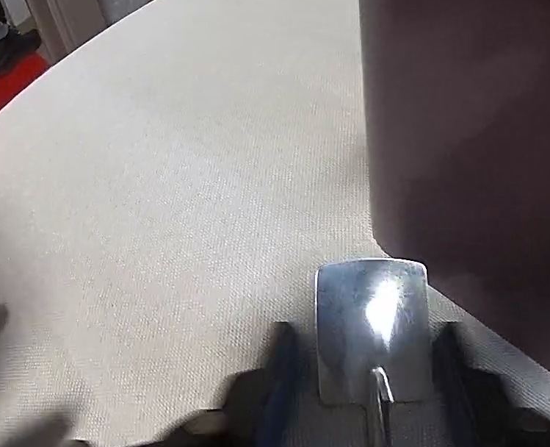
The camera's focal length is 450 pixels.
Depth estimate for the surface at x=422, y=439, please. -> 105 millimetres
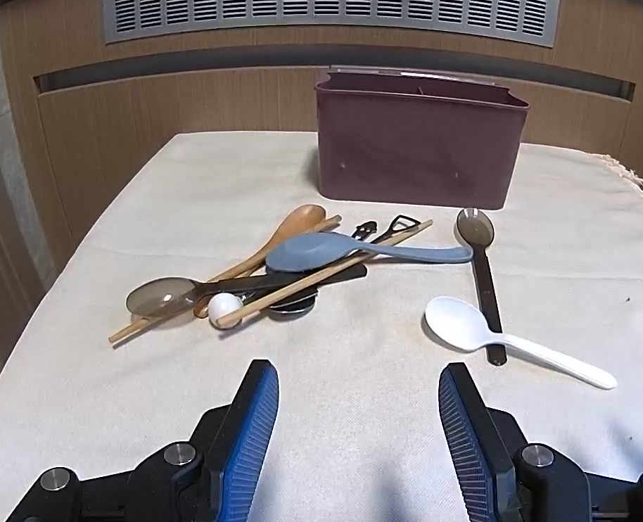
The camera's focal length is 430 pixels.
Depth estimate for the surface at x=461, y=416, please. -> 92 millimetres
